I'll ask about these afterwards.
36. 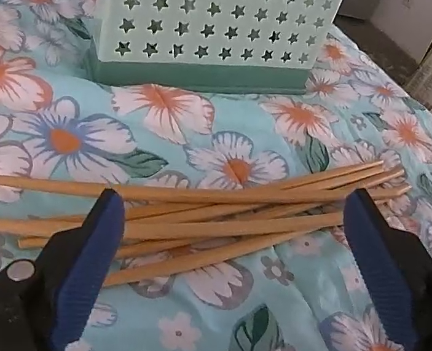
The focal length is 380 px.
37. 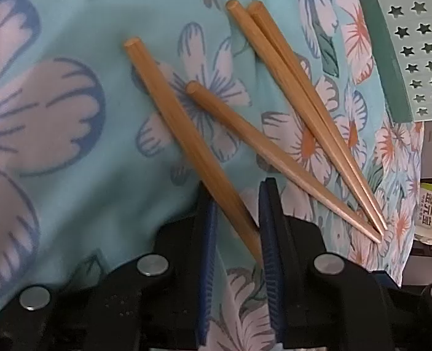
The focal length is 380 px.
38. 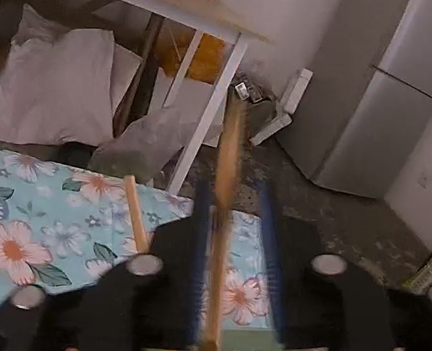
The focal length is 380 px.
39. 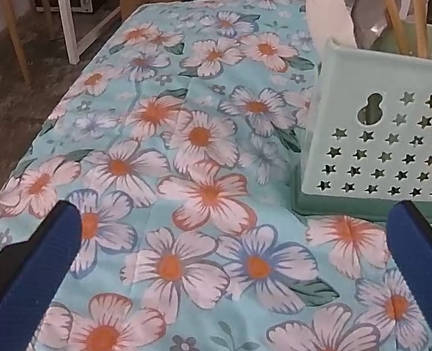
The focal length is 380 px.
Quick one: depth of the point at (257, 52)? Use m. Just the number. 0.399
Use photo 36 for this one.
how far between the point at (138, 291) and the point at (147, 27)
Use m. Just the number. 0.157
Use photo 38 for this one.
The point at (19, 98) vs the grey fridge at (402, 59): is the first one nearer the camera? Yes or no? yes
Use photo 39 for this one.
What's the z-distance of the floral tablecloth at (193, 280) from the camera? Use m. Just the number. 0.232
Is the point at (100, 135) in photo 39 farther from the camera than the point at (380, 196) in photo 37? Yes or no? yes
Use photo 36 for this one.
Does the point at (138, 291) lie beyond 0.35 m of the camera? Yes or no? no
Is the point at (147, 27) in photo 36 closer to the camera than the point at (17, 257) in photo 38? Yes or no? yes
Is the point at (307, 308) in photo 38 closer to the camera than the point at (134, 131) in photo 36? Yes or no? yes
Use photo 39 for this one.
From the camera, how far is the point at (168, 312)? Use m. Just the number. 0.220
